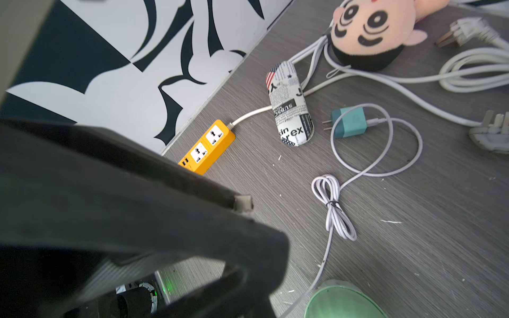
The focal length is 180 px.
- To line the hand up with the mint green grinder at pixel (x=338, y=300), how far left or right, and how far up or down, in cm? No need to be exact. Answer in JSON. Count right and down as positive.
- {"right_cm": 9, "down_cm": 11}
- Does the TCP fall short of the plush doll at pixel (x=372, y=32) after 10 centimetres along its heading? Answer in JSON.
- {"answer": true}
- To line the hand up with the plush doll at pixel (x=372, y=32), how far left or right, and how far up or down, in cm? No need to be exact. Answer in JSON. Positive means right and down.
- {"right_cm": 18, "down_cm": -13}
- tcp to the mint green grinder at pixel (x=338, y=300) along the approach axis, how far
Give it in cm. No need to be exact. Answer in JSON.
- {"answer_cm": 4}
